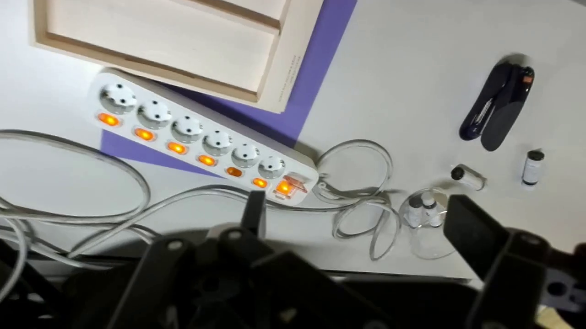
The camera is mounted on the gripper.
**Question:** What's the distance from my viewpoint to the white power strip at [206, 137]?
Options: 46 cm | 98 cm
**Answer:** 46 cm

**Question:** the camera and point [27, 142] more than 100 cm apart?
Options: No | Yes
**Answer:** No

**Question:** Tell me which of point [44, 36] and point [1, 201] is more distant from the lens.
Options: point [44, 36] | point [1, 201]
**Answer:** point [1, 201]

